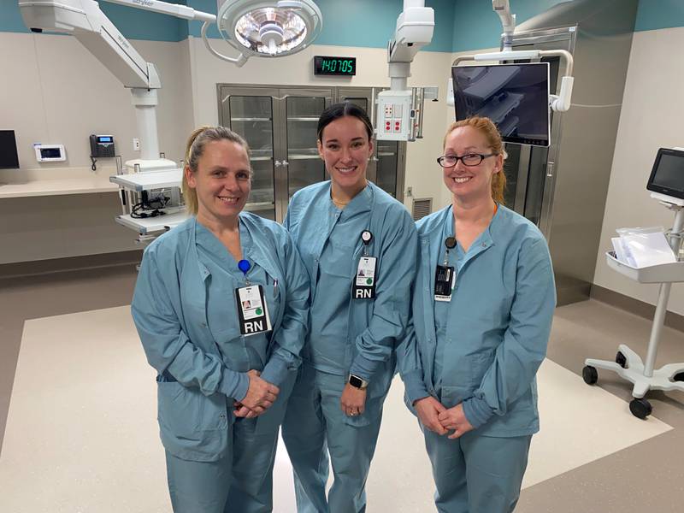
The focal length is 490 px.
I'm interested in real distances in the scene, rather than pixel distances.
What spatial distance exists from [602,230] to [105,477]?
4.21 m

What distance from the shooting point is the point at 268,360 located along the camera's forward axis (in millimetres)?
1561

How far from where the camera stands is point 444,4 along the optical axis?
5.49 metres

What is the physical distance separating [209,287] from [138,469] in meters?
1.44

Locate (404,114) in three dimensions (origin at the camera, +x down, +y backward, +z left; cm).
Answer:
(-67, -233, -30)

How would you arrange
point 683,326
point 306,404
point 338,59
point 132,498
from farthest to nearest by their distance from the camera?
point 338,59 → point 683,326 → point 132,498 → point 306,404

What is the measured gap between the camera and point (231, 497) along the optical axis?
1697 mm

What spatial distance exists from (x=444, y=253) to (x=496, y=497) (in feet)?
2.53

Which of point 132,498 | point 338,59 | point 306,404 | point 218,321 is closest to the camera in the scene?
point 218,321

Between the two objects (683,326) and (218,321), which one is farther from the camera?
(683,326)

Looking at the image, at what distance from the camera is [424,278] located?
1.54m

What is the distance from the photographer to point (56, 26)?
229cm

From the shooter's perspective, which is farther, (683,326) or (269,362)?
(683,326)

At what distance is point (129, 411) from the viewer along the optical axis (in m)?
2.79

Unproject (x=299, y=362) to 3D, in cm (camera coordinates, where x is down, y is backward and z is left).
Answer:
(34, -158, 14)

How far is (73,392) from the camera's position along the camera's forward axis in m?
2.96

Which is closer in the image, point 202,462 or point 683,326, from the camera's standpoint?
point 202,462

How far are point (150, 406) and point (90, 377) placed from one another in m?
0.60

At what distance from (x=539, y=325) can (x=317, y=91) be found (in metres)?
4.25

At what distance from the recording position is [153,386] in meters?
3.05

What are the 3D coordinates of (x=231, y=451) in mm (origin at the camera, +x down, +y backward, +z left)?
(610, -1534, 347)

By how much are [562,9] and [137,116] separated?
3.25 meters

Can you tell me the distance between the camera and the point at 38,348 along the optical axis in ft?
11.5
